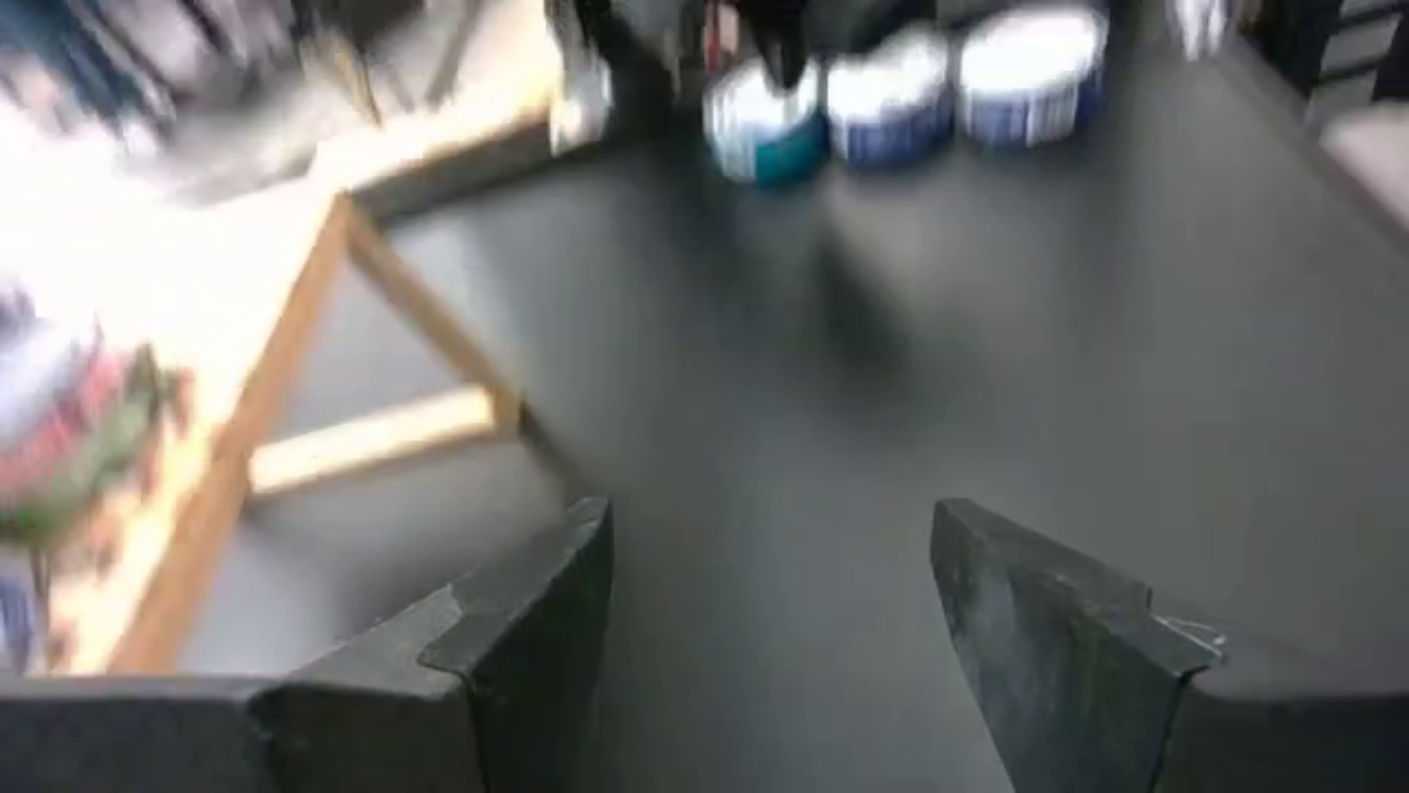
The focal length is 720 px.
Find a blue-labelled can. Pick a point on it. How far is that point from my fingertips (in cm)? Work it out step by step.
Where the fingertips would meet: at (776, 528), depth ≈ 11.0 cm
Blue-labelled can: at (765, 124), depth ≈ 48.7 cm
Ahead = object depth - fingertip depth = 48.7 - 11.0 = 37.7 cm
Right of the fingertips ≈ 2.7 cm
Down from the fingertips ≈ -21.0 cm
Distance = sqrt(ahead^2 + right^2 + down^2) = sqrt(37.7^2 + 2.7^2 + (-21.0)^2) = 43.2 cm
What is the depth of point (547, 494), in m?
0.399
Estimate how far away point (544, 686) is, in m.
0.074
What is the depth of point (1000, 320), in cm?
36.6
